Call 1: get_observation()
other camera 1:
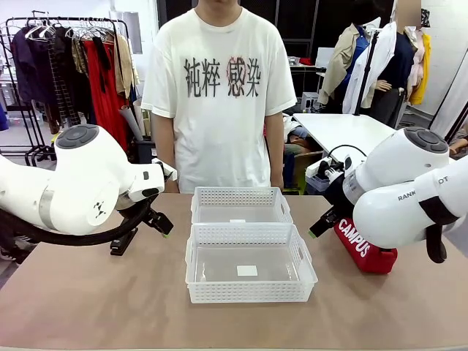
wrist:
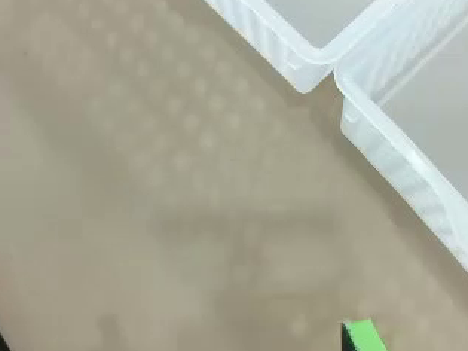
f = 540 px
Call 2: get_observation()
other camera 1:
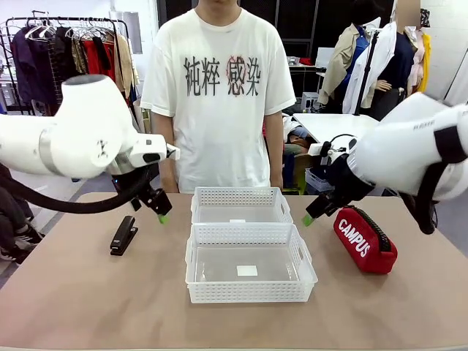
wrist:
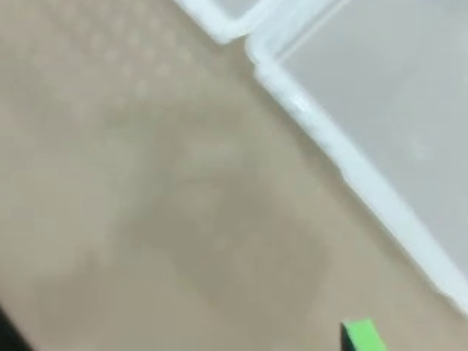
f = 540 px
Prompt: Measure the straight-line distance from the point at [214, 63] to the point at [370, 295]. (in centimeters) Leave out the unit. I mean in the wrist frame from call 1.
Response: 13

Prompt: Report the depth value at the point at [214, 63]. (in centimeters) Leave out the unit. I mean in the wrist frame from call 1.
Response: 26

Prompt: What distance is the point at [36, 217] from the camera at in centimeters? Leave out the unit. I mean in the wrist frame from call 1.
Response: 25

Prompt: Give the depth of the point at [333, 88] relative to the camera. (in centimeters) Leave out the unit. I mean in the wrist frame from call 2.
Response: 30

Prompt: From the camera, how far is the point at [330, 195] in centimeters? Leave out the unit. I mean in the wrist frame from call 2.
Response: 30

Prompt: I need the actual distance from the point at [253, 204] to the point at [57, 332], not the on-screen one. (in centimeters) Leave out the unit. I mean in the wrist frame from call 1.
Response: 11

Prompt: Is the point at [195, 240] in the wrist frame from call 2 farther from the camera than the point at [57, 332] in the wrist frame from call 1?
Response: Yes

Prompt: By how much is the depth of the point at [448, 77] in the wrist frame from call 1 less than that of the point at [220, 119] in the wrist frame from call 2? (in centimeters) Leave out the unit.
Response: 4

